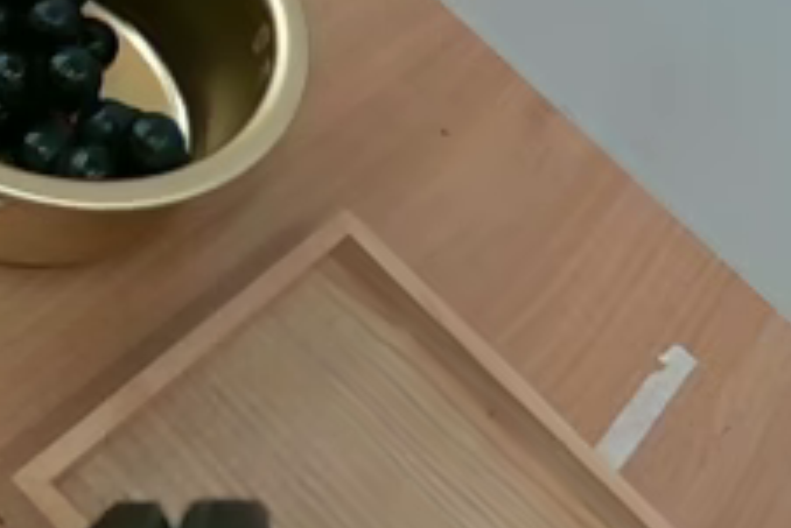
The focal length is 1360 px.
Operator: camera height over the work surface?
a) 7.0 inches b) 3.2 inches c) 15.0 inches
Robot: c
